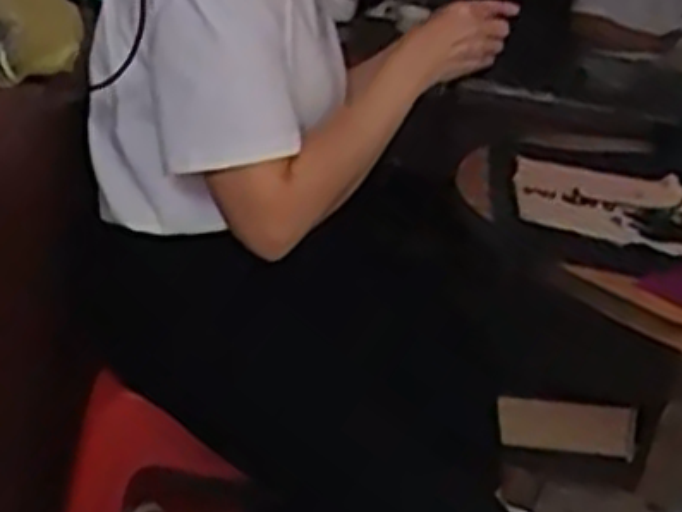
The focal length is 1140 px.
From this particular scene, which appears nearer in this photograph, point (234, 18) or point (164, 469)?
point (234, 18)

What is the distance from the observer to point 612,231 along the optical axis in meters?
1.189

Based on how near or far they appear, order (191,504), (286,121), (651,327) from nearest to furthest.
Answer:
(651,327) < (286,121) < (191,504)

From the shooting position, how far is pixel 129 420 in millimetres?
1260

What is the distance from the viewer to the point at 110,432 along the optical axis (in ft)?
4.167

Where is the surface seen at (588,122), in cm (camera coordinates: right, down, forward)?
(38.9, -21.1, 185.0)

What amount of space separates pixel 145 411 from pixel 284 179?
0.356m

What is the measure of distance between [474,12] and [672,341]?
1.394 ft

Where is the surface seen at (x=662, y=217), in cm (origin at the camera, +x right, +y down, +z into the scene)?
(35.4, -4.3, 130.5)

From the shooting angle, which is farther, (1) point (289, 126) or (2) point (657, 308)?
(1) point (289, 126)

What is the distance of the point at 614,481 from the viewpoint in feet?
6.873

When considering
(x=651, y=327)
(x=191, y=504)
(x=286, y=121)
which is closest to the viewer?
(x=651, y=327)

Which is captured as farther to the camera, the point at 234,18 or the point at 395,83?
the point at 395,83

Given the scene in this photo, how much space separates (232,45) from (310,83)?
0.389 feet

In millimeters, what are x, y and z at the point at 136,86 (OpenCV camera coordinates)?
(-200, -165, 1103)

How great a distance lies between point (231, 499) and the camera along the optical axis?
1217 millimetres

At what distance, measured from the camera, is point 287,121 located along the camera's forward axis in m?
1.062

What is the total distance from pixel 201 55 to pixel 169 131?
0.243ft

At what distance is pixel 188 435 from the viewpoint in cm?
122.7

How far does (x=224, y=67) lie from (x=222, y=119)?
0.046 m

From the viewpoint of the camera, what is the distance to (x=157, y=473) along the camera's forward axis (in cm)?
125.4

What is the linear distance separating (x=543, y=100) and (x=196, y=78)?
96.6 centimetres

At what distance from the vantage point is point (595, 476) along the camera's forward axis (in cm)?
210.3
